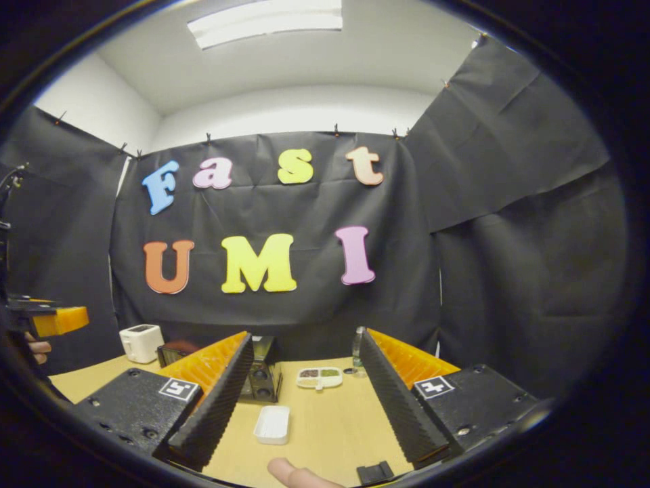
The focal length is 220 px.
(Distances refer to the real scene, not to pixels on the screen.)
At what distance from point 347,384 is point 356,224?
0.762 meters

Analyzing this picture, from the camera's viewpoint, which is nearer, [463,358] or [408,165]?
[463,358]

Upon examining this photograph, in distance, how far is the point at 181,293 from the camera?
0.828m

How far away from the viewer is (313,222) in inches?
39.11

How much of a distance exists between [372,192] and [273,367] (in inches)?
37.78

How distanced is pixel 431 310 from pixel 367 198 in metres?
0.717

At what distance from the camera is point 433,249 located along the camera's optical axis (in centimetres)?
101.3

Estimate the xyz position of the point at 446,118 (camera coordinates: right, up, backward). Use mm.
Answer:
(581, 651, -709)

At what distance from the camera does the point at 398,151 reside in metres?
1.122

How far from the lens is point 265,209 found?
0.978m

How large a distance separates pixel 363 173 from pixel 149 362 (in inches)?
55.96

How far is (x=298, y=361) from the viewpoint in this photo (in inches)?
31.06

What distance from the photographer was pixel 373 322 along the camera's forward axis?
928 millimetres

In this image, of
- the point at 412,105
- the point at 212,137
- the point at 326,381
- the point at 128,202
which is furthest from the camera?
the point at 412,105

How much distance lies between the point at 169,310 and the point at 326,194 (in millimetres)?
996

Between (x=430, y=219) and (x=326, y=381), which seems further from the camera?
(x=430, y=219)

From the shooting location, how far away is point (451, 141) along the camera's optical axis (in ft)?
2.424

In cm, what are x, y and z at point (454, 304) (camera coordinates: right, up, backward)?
(60.1, -30.4, -82.4)

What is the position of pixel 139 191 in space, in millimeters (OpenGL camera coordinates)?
(-950, 324, -784)

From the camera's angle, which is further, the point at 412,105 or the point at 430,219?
the point at 412,105

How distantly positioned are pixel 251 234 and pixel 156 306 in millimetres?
643

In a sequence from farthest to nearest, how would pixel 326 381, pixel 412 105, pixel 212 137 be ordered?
pixel 412 105, pixel 212 137, pixel 326 381

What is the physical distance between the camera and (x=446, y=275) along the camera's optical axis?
0.907 meters
